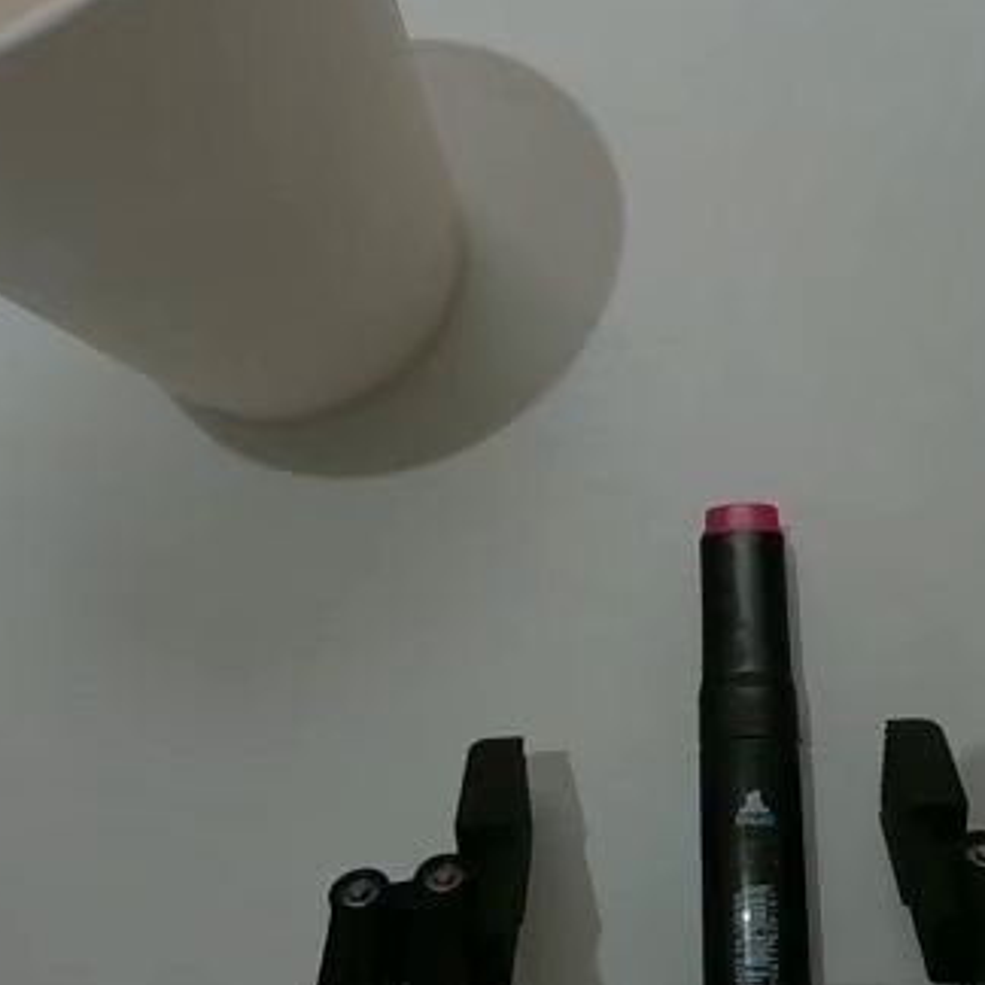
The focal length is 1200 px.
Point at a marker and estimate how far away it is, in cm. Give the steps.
Pixel: (743, 621)
Edge pixels: (700, 766), (806, 763)
Apparent span = √((806 - 700)² + (766 - 763)²) = 106 px
Actual span ≈ 1.7 cm
Distance = focal length · actual span / apparent span = 1200 · 1.7 / 106 = 19.2 cm
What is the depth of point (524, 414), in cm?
22.1
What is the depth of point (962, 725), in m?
0.198
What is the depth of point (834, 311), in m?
0.222
